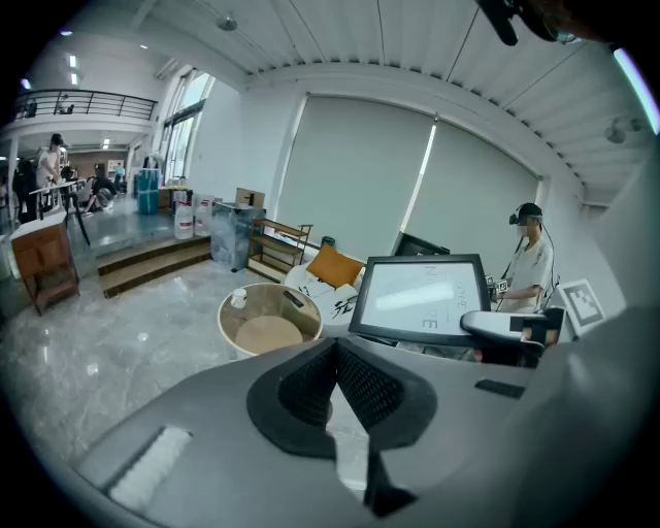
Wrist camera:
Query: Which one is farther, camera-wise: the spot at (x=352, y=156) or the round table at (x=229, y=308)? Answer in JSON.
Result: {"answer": "spot at (x=352, y=156)"}
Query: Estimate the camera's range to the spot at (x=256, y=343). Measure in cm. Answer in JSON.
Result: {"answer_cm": 89}
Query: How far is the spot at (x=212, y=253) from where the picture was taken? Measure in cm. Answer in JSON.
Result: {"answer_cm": 184}
